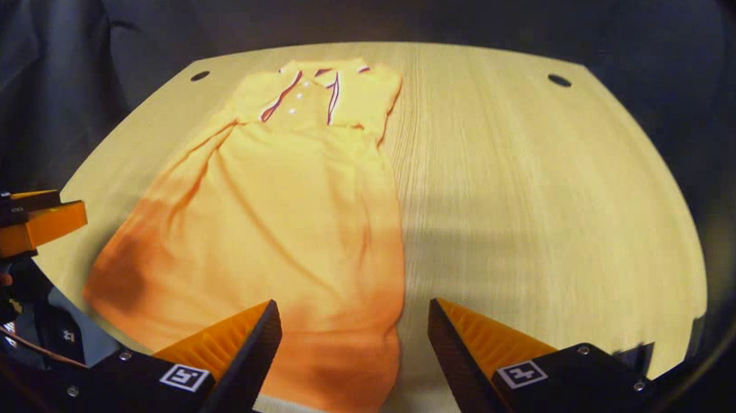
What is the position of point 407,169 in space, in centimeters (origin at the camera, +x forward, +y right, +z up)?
(32.1, 4.5, 4.7)

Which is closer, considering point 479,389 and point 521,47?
point 479,389

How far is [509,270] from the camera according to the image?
23.8 centimetres

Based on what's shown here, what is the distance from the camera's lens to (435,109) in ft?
1.28

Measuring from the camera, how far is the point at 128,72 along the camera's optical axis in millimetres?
529

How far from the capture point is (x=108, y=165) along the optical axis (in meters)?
0.34

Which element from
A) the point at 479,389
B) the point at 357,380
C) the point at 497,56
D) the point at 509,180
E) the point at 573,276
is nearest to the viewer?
the point at 479,389

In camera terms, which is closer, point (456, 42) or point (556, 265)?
point (556, 265)

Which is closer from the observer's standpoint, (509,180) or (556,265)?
(556,265)

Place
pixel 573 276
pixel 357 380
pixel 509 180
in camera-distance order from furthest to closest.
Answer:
pixel 509 180 → pixel 573 276 → pixel 357 380

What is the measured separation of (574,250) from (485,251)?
0.10m

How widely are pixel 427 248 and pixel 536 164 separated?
0.663ft

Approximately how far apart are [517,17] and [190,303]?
0.74m

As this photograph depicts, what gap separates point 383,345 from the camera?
0.20 metres

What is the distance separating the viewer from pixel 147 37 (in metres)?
0.48

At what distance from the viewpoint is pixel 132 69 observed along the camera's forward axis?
52.8 cm

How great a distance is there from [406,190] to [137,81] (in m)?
0.85

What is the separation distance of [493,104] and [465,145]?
0.13m

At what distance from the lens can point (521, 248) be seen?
25.2 cm

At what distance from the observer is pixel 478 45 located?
1.668 feet

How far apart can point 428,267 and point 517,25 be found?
579mm

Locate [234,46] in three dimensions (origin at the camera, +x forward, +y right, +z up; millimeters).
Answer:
(601, -354, 485)

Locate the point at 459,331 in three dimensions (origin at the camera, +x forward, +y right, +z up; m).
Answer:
(0.113, 0.041, -0.064)
